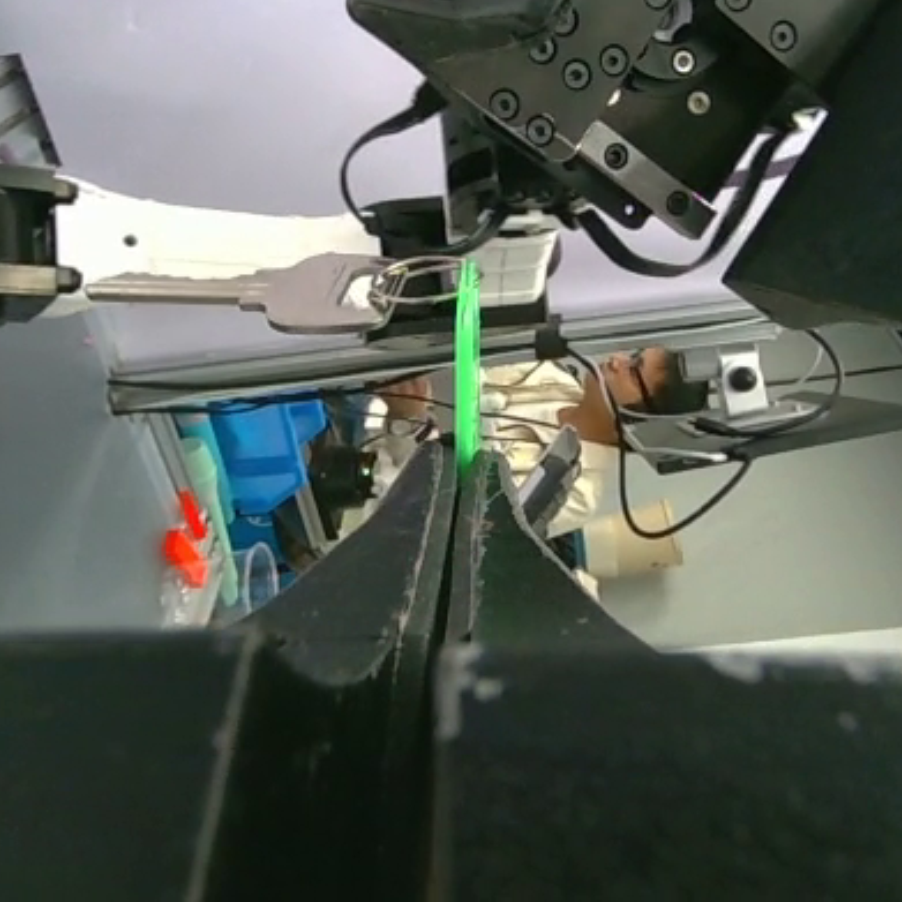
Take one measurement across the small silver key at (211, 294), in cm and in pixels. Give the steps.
Physical size ≈ 14.4 cm
Endpoints: (86, 294), (349, 294)
Size in pixels = 349 - 86 = 263 px
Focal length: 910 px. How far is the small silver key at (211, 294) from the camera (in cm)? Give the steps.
Depth = focal length * physical size / size in pixels = 910 * 14.4 / 263 = 49.8 cm
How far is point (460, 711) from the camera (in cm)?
3.3
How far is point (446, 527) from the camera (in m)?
0.106
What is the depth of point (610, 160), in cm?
22.0
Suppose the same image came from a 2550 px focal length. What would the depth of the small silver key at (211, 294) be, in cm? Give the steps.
Depth = focal length * physical size / size in pixels = 2550 * 14.4 / 263 = 139.6 cm
